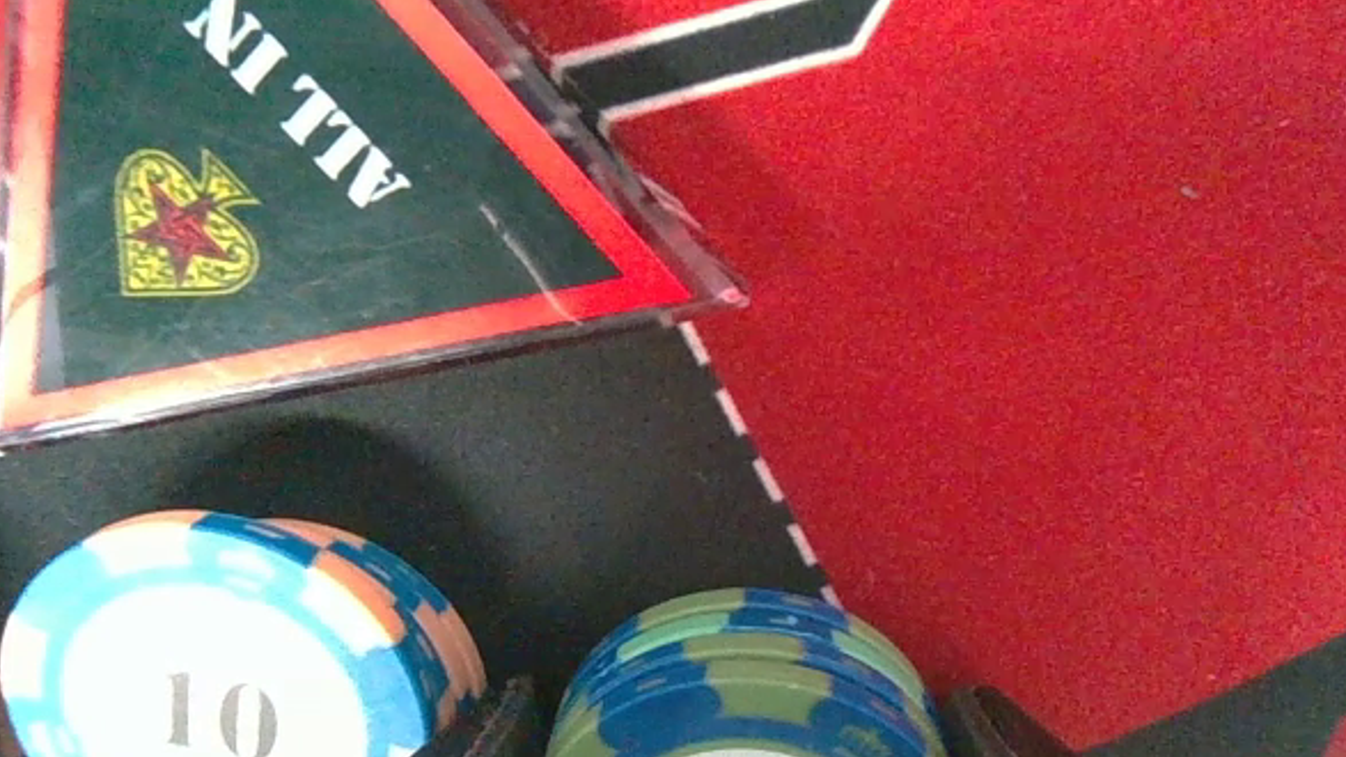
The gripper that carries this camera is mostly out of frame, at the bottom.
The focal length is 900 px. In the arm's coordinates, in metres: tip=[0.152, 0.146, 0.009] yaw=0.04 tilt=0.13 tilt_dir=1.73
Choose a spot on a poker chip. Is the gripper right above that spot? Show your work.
Poker chip: at (216, 684)
Spot straight below the gripper: (741, 737)
Offset right in the picture ≈ -0.047 m
Offset up in the picture ≈ 0.014 m
Picture right, in the arm's axes = (cos(yaw), sin(yaw)) = (cos(0.04), sin(0.04)) = (0.999, 0.040)
Picture up, in the arm's axes = (-sin(yaw), cos(yaw)) = (-0.040, 0.999)
Move = offset right · picture right + offset up · picture up = -0.047 · (0.999, 0.040) + 0.014 · (-0.040, 0.999) = (-0.048, 0.012) m
Goal = tip + move = (0.152, 0.146) + (-0.048, 0.012) = (0.104, 0.158) m
Length of the move = √((-0.048)² + 0.012²) = 0.049 m
Lined up (within 0.02 m)? 0.049 ≥ 0.02, so no
